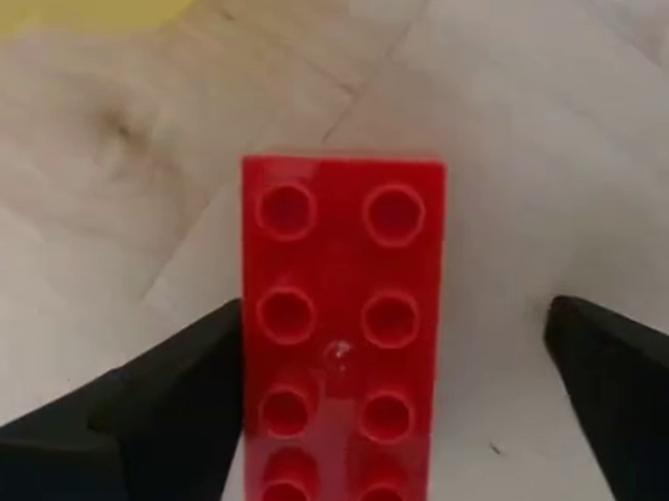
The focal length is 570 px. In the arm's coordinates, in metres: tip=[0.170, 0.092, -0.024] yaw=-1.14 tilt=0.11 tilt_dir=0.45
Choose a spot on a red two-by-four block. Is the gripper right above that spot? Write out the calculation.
Red two-by-four block: pixel (343, 341)
Where the gripper would land: (406, 319)
Offset right in the picture ≈ -0.012 m
Offset up in the picture ≈ 0.005 m (measured in the arm's xy plane; from this camera angle, the point appears below the landing spot)
Picture right, in the arm's axes = (cos(yaw), sin(yaw)) = (cos(-1.14), sin(-1.14)) = (0.418, -0.909)
Picture up, in the arm's axes = (-sin(yaw), cos(yaw)) = (0.909, 0.418)
Move = offset right × picture right + offset up × picture up = -0.012 × (0.418, -0.909) + 0.005 × (0.909, 0.418) = (0.000, 0.013) m
Goal = tip + move = (0.170, 0.092) + (0.000, 0.013) = (0.170, 0.105) m
Length of the move = √(0.000² + 0.013²) = 0.013 m
Lined up (within 0.02 m)? 0.013 < 0.02, so yes
